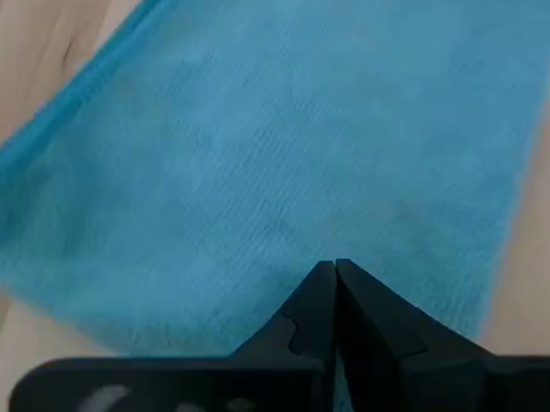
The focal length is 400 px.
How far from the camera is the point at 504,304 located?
0.132 m

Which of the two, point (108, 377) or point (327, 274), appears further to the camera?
point (327, 274)

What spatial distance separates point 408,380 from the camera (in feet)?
0.174

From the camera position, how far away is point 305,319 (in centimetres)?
7.0

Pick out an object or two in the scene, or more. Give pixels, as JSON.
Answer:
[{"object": "blue cloth", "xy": [291, 155]}]

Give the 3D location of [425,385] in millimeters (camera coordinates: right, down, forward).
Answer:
(18, 22, 48)

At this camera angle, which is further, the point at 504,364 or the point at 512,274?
the point at 512,274

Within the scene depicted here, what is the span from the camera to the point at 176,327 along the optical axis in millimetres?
124

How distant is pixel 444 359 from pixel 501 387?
23 millimetres

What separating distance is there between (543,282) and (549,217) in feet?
0.086

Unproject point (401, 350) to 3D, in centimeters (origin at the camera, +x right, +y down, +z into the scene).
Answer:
(1.9, 2.2, 5.9)

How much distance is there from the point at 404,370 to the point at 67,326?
114 millimetres

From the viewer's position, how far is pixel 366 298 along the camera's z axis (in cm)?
7.9

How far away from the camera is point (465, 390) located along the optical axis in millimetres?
38

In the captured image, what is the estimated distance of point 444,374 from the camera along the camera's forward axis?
0.141 ft

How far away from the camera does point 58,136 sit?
153mm

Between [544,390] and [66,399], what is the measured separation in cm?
4.3
